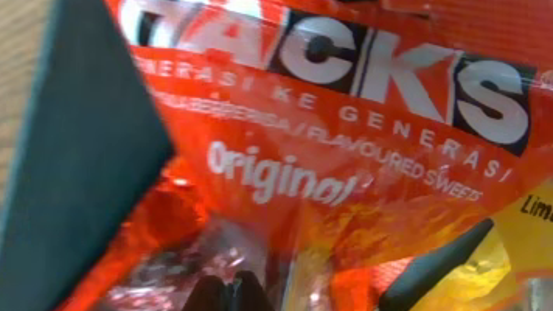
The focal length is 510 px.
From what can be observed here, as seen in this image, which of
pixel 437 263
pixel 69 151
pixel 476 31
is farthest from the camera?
pixel 437 263

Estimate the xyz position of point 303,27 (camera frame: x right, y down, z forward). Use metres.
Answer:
(0.005, -0.022, 0.087)

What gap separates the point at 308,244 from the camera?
10.5cm

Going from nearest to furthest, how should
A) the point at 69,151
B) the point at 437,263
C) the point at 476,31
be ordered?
the point at 476,31
the point at 69,151
the point at 437,263

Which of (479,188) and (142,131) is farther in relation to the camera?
(142,131)

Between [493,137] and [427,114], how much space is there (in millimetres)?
13

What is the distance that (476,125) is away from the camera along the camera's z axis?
93 millimetres

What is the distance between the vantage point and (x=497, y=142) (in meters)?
0.094

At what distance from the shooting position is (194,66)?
0.299ft

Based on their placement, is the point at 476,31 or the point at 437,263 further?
the point at 437,263

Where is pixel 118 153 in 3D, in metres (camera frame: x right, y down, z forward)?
(-0.041, -0.001, 0.129)

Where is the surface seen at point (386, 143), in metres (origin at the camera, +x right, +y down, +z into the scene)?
(0.020, -0.002, 0.094)

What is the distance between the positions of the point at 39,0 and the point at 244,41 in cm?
16.7

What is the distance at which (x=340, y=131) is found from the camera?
0.094 m

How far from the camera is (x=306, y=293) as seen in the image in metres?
0.107

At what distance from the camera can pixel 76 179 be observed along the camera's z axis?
121mm

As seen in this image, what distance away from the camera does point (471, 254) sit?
14.6cm

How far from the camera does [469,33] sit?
8.7cm

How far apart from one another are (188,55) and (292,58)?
0.019 metres

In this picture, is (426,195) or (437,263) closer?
(426,195)

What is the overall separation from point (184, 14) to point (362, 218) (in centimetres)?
5.2

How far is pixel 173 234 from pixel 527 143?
0.273ft
